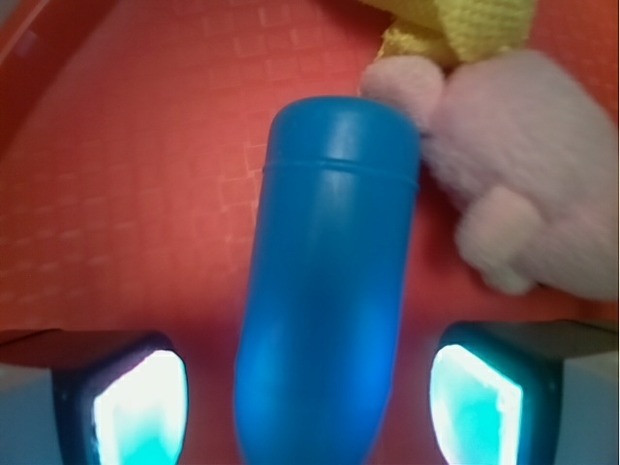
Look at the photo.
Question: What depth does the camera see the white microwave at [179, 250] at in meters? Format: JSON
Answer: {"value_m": null}

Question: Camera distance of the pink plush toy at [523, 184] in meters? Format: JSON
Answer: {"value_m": 0.059}

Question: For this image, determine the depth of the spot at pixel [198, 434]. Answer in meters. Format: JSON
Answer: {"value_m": 0.093}

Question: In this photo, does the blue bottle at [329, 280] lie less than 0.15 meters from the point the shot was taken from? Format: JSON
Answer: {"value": true}

